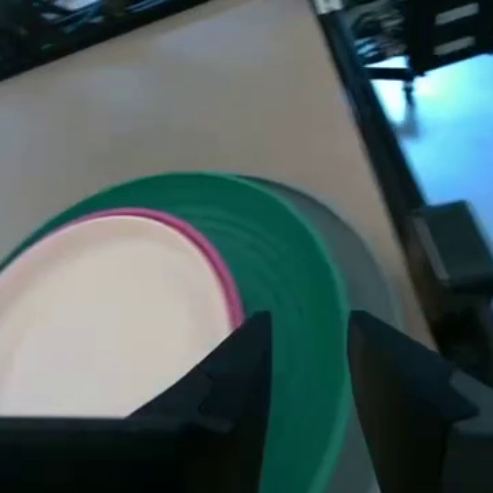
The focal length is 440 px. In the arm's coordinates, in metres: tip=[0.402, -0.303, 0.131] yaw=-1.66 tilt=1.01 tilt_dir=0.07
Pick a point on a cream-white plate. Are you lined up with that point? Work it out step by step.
Cream-white plate: pixel (85, 323)
Where the gripper would land, going straight down: (350, 433)
Offset right in the image ≈ -0.148 m
Offset up in the image ≈ 0.071 m
Image right, in the arm's axes = (cos(yaw), sin(yaw)) = (cos(-1.66), sin(-1.66)) = (-0.089, -0.996)
Image up, in the arm's axes = (-sin(yaw), cos(yaw)) = (0.996, -0.089)
Move = offset right * image right + offset up * image up = -0.148 * (-0.089, -0.996) + 0.071 * (0.996, -0.089) = (0.084, 0.141) m
Target = tip + move = (0.402, -0.303) + (0.084, 0.141) = (0.486, -0.162) m
Distance to move = sqrt(0.084^2 + 0.141^2) = 0.164 m
Lined up (within 0.02 m)? 0.164 >= 0.02, so no
